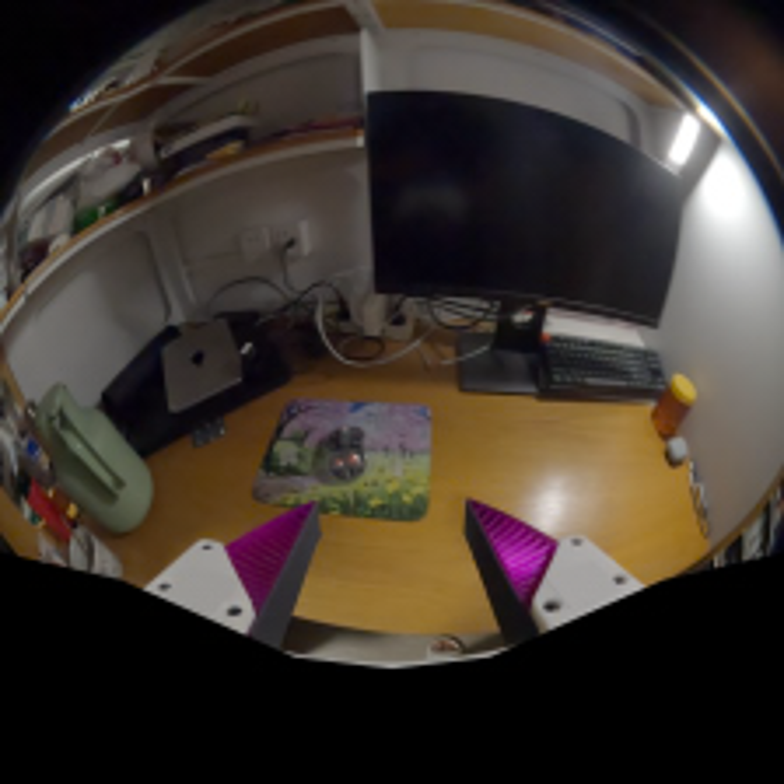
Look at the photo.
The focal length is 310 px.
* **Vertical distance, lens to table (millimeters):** 401
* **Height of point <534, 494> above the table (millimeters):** 0
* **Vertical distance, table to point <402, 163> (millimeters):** 387
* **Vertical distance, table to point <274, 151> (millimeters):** 431
